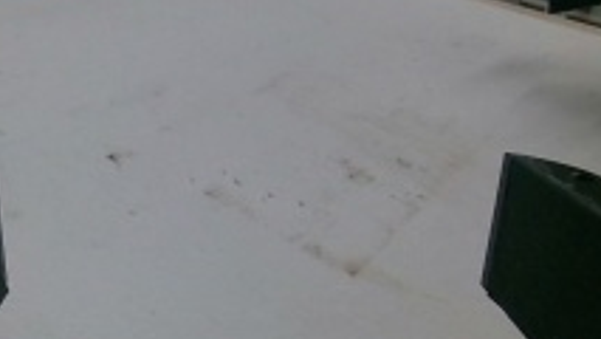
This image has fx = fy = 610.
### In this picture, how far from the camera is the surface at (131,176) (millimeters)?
The depth is 264 millimeters.

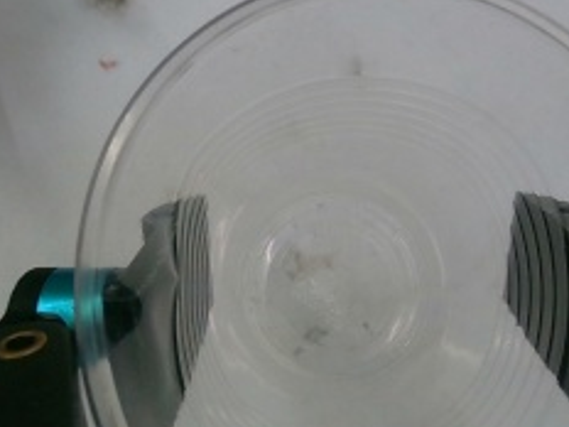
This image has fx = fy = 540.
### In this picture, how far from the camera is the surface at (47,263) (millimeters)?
The depth is 250 millimeters.

